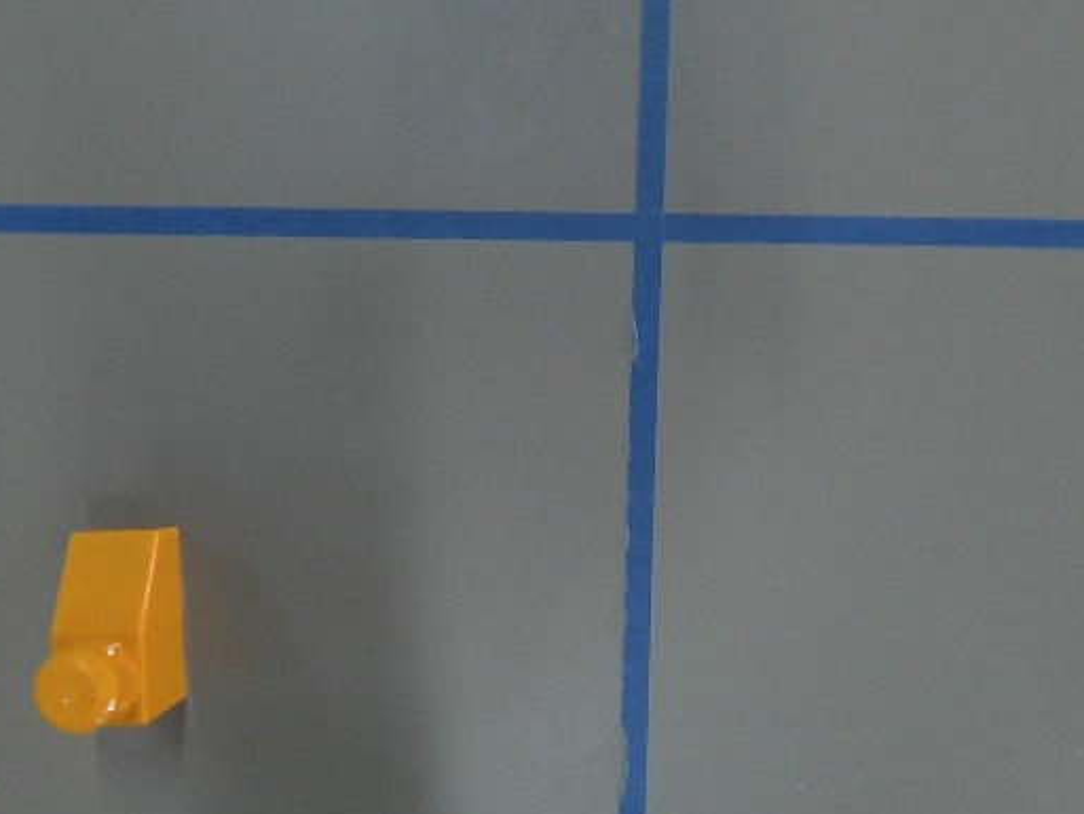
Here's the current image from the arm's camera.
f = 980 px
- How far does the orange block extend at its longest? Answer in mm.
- roughly 67 mm
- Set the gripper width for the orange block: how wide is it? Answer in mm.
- roughly 43 mm
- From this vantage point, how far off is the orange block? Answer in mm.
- roughly 306 mm
